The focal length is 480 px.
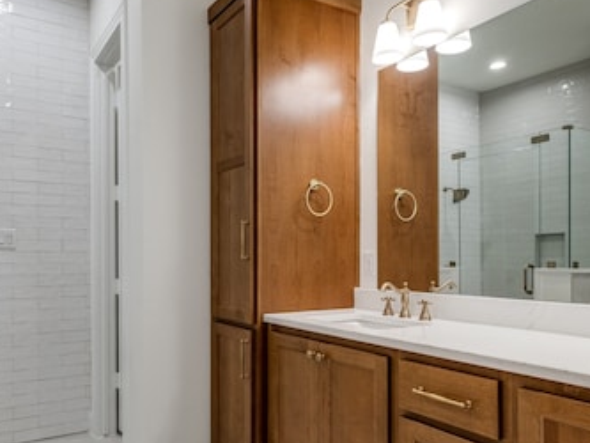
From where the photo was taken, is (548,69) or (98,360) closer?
(548,69)

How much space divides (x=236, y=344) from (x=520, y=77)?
5.22ft

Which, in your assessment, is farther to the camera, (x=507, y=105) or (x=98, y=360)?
(x=98, y=360)

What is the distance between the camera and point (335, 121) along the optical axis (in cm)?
244

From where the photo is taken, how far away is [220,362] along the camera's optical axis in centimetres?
230

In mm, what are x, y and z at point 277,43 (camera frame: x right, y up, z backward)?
(-95, 790, -2241)

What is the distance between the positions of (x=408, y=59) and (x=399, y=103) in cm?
19

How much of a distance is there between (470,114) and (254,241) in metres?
1.05

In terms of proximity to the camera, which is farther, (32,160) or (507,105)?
(32,160)

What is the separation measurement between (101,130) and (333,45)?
1.57m

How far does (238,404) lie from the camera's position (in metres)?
2.14

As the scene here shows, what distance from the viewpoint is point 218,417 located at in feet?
7.48

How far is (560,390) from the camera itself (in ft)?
3.67

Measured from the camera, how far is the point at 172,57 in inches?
94.3

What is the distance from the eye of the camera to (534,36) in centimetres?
195

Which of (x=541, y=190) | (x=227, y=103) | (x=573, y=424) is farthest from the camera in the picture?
(x=227, y=103)

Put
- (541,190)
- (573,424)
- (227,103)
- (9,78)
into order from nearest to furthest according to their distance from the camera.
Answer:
1. (573,424)
2. (541,190)
3. (227,103)
4. (9,78)

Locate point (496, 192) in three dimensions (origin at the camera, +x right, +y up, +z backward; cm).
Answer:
(80, 11, -205)

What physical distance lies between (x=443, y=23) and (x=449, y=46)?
10 cm

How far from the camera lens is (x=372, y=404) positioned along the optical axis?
156 cm

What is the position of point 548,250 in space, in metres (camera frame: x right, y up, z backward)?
(0.89, -0.12, -1.83)

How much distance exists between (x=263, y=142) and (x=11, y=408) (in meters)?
2.28

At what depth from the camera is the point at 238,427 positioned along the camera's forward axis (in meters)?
2.13
